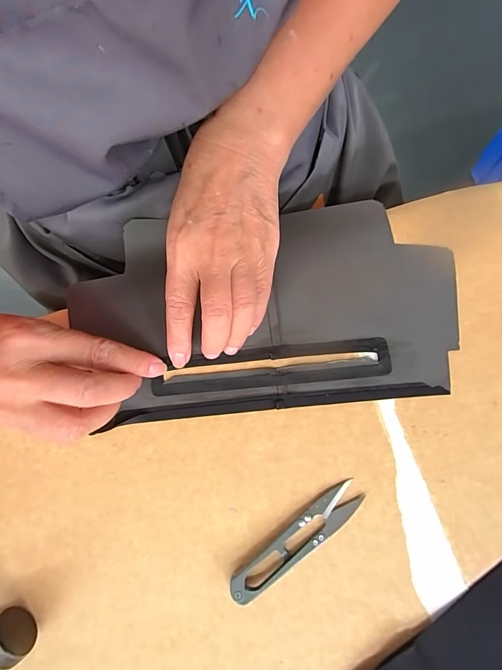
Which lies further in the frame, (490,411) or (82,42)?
(490,411)

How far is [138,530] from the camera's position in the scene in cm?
24.0

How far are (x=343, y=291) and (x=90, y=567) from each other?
26.4 cm

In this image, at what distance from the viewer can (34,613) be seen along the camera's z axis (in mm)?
230

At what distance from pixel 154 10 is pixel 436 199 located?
24.8cm

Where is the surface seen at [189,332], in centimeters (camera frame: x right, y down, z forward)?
(-4.4, -0.2, 24.9)

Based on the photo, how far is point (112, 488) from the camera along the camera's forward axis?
24.8 centimetres

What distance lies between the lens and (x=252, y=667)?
22.2 centimetres

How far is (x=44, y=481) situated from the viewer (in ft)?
0.817

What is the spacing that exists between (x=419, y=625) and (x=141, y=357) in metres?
0.250

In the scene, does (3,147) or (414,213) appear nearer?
(3,147)

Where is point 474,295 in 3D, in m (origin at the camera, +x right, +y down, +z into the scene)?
(0.174, -0.031, 0.275)

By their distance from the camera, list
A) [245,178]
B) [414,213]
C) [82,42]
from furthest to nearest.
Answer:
[414,213], [245,178], [82,42]

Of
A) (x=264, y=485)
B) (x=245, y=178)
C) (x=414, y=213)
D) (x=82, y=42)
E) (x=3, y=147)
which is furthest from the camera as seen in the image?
(x=414, y=213)

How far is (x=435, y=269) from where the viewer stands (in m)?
0.279

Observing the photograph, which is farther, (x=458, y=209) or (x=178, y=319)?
(x=458, y=209)

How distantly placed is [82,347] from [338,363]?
0.177 m

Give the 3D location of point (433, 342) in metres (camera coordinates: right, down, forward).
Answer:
(0.137, 0.006, 0.266)

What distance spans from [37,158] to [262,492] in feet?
0.802

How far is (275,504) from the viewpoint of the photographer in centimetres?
24.3

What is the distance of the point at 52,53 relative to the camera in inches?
6.09

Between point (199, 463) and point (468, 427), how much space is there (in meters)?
0.194

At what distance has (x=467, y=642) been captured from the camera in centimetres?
22.7
